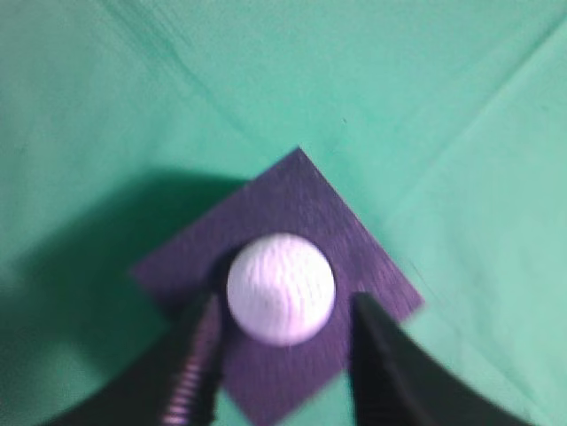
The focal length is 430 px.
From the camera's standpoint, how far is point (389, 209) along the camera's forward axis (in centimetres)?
25.0

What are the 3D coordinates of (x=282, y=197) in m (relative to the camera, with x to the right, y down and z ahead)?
(-0.001, 0.000, 0.163)

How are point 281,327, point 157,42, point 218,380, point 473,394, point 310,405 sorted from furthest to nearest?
1. point 157,42
2. point 310,405
3. point 281,327
4. point 218,380
5. point 473,394

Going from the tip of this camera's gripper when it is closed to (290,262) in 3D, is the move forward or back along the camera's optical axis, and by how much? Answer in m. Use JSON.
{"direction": "forward", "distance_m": 0.025}

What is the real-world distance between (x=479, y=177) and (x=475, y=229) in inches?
1.23

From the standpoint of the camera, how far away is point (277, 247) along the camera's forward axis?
151 millimetres

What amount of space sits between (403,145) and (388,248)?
0.203 ft

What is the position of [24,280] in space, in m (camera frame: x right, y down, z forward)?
(-0.137, 0.044, 0.231)

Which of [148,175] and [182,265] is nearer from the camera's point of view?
[182,265]

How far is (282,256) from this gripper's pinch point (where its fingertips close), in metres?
0.027

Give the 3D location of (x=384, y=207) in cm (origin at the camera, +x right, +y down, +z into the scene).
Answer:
(5.7, 0.6, 25.0)

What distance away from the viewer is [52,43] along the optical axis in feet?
0.832

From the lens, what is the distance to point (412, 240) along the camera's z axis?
248 mm

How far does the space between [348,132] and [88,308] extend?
17.3cm

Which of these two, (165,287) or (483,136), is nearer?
(165,287)

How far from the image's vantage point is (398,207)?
250 millimetres

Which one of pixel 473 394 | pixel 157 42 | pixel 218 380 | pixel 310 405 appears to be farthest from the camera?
pixel 157 42

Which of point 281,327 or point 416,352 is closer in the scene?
point 416,352

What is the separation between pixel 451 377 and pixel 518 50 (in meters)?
0.257

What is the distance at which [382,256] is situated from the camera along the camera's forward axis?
16.3 cm

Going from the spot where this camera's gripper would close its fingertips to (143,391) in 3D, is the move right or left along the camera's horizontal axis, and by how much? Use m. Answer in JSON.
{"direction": "left", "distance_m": 0.022}

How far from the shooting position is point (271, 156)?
25.1 cm

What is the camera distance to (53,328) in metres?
0.228

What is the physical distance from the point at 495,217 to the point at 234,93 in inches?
6.62

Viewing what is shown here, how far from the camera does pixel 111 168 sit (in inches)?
9.59

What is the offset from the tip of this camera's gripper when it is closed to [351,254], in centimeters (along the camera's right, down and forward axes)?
(2.6, -0.4, 4.1)

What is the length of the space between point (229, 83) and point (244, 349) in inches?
6.25
